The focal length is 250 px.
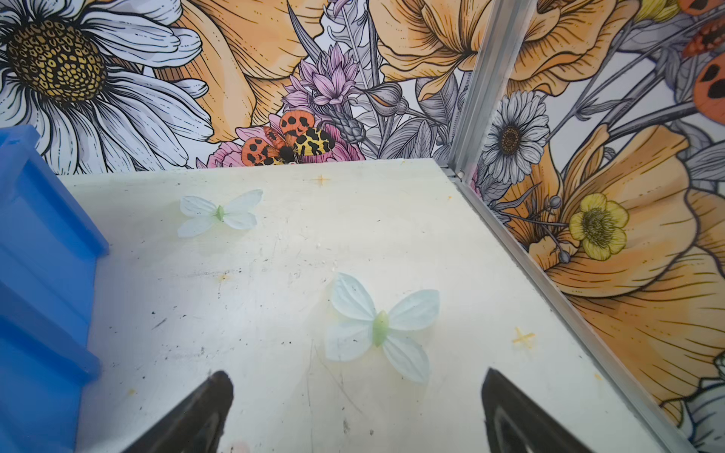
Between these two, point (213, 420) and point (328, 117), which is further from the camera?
point (328, 117)

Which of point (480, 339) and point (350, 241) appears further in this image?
point (350, 241)

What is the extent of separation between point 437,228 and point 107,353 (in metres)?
0.334

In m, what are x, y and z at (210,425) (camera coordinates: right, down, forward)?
(-0.045, 0.055, 0.079)

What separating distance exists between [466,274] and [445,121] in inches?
11.25

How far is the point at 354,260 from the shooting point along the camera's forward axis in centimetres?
27.6

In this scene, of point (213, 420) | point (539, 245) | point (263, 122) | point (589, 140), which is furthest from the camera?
point (263, 122)

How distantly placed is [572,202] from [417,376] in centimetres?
26.4

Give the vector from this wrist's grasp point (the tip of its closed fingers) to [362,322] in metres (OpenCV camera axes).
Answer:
(0.007, 0.020, 0.132)

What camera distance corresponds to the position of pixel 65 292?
0.642ft

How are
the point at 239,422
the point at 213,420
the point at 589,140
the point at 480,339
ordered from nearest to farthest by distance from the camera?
the point at 213,420
the point at 239,422
the point at 480,339
the point at 589,140

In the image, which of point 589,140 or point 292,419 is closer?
point 292,419

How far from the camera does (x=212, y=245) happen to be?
0.931 ft

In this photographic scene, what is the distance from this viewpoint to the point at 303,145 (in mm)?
427

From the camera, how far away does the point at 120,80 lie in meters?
0.329

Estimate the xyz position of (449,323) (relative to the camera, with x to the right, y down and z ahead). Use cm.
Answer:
(8.4, 7.2, 22.8)

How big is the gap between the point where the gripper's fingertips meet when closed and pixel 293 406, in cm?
11.3

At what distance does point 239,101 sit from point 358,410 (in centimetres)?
39.4

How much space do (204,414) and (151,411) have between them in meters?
0.150

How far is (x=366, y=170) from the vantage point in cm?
41.0

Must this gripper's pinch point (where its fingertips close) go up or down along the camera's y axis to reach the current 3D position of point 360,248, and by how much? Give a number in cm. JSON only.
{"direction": "up", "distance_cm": 3.9}

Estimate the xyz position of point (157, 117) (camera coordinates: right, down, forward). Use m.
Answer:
(-0.285, -0.162, 0.363)

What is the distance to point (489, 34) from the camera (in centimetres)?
36.1

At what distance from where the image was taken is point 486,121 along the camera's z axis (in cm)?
41.4

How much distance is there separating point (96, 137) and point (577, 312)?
673 mm

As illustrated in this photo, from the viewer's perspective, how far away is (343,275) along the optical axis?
10.28 inches

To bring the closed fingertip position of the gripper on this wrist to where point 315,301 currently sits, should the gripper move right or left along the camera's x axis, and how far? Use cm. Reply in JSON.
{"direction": "left", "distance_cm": 3.7}
